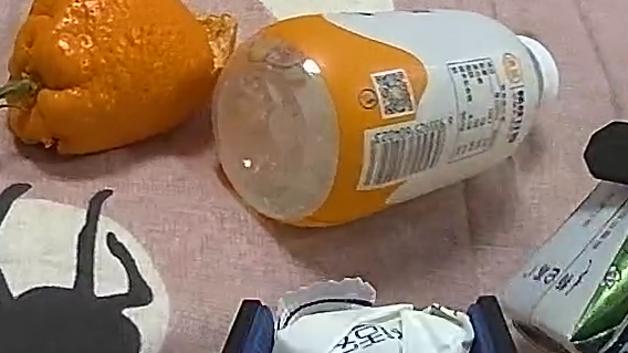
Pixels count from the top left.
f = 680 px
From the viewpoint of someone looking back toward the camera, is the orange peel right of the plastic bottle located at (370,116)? yes
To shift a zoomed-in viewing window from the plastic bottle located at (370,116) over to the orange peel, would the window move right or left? left
